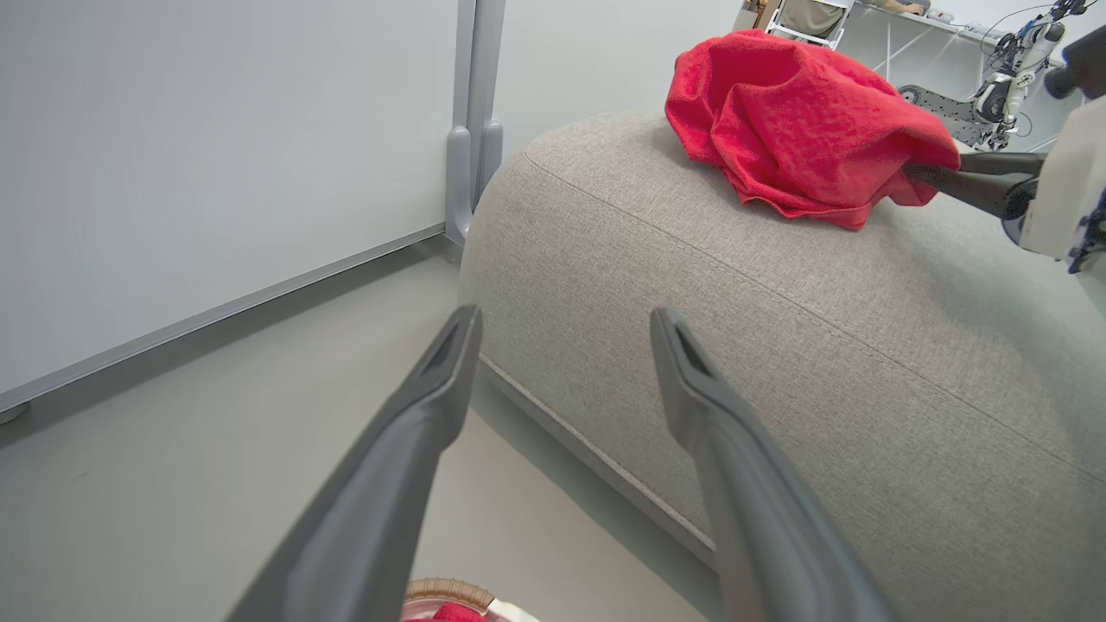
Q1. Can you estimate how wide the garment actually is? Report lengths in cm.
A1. 17.5cm

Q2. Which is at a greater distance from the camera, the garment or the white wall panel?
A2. the white wall panel

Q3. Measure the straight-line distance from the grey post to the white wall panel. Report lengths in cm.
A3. 34.8cm

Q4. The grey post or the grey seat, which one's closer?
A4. the grey seat

